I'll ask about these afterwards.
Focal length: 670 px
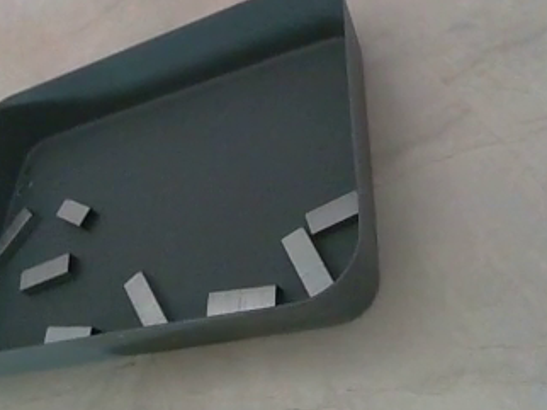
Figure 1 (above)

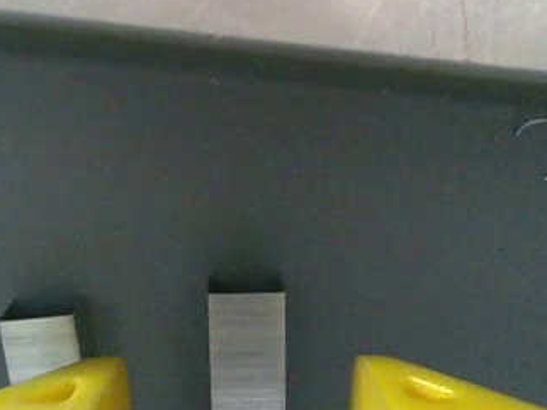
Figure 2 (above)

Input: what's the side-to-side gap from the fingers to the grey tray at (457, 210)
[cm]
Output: 3.6 cm right
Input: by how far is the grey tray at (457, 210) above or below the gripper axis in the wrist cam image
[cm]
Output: 1.4 cm up
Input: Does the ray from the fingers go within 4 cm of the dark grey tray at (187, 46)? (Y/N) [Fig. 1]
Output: N
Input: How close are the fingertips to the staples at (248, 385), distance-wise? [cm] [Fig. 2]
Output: 1.6 cm
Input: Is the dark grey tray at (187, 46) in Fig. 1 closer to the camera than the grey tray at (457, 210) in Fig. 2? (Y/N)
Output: N
